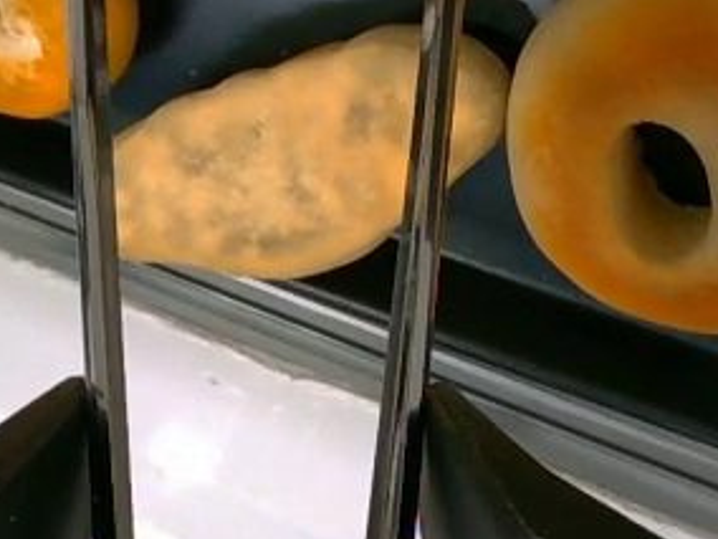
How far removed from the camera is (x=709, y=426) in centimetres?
28.4

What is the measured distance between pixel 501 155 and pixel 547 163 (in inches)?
1.66

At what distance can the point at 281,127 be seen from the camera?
0.259m

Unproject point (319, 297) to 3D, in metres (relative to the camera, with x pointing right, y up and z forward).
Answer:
(-0.012, -0.009, 0.307)

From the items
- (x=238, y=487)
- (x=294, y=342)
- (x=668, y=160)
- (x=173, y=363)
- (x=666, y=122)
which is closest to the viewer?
(x=666, y=122)

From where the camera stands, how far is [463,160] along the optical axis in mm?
254

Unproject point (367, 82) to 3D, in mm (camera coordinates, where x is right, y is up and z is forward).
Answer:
(2, 46, 248)

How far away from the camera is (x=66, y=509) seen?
124 mm

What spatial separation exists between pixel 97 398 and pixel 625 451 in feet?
0.777

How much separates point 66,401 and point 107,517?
0.064ft

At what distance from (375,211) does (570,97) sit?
0.063 metres

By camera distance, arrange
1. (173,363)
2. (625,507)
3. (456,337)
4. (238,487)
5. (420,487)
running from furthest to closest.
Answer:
(238,487), (173,363), (625,507), (456,337), (420,487)

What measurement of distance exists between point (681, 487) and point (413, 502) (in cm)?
22.3

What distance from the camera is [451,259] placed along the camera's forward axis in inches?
12.04

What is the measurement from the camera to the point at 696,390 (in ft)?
0.949

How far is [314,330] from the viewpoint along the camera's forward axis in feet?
1.159

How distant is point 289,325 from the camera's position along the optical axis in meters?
0.357

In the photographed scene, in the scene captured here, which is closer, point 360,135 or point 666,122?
point 666,122

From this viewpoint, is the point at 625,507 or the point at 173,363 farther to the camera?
the point at 173,363

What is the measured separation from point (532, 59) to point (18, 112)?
15.6 cm

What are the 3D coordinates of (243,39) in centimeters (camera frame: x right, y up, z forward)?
(-3.4, 6.7, 28.7)

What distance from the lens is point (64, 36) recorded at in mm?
270

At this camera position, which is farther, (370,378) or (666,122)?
(370,378)
